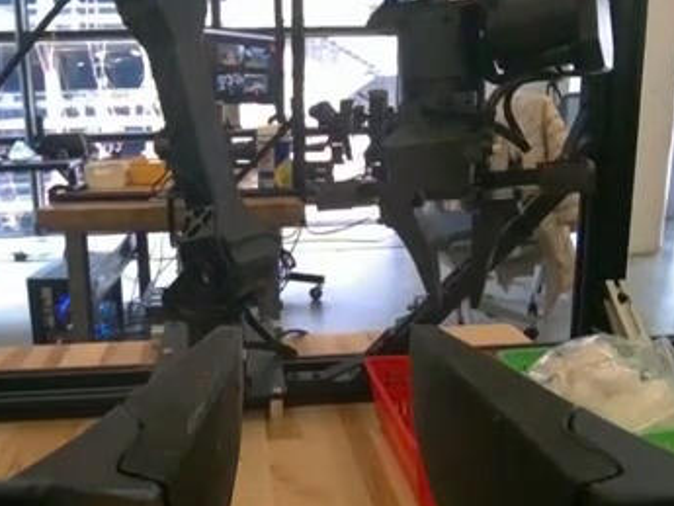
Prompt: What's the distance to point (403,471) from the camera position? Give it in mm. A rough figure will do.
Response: 484 mm

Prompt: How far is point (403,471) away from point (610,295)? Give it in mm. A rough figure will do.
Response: 264 mm

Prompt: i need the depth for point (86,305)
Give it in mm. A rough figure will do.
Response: 1878 mm

